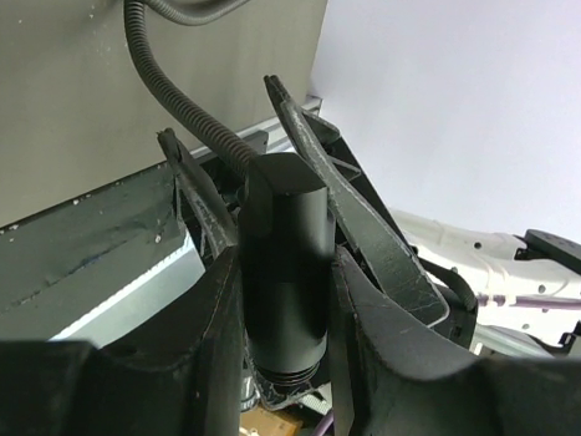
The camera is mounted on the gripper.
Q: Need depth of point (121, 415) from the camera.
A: Approximately 1.9 in.
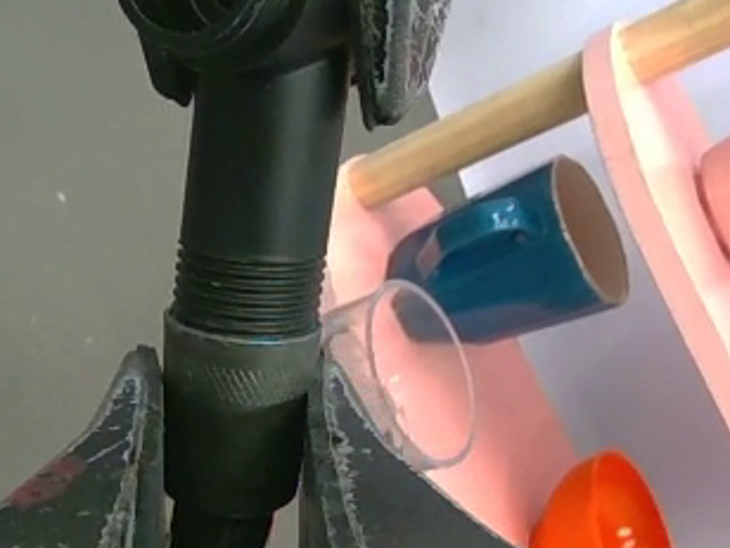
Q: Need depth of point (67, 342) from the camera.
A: Approximately 14.3 in.
